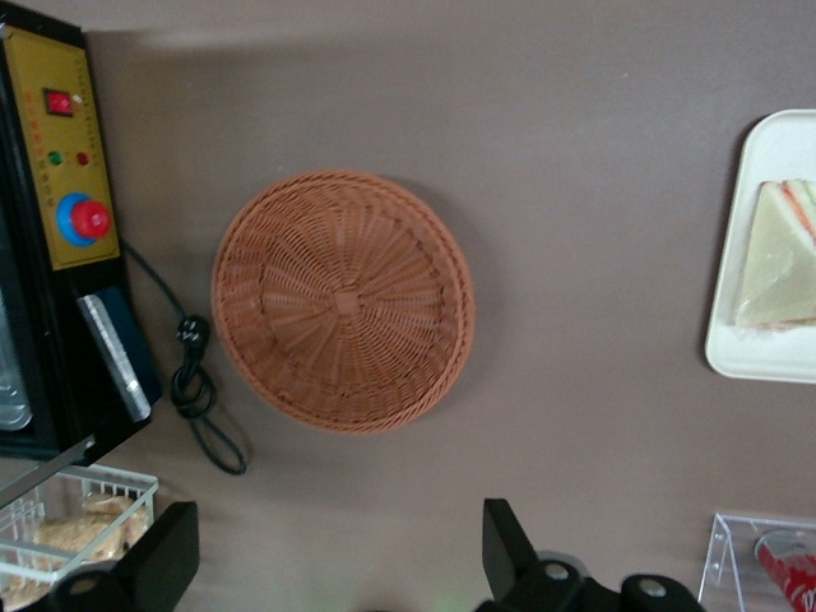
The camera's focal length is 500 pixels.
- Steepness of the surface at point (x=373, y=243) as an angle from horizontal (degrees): 2
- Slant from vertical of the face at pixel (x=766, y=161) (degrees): 89
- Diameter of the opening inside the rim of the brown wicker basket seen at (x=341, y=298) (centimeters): 27.4
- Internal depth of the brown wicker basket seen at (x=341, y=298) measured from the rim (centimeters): 4.5
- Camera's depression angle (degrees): 72
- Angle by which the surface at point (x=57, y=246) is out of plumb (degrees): 3
